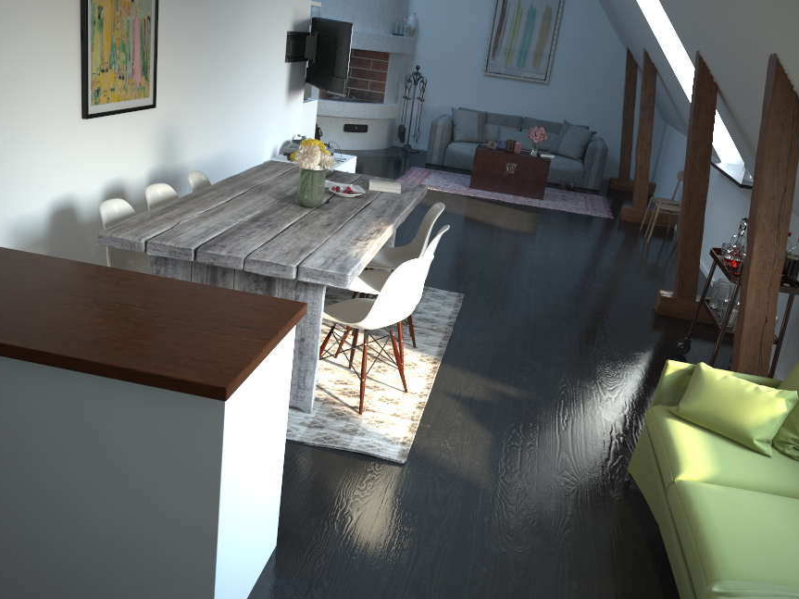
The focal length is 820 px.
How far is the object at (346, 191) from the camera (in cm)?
498.1
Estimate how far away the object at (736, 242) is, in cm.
478.5
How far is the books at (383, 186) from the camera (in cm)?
532.9
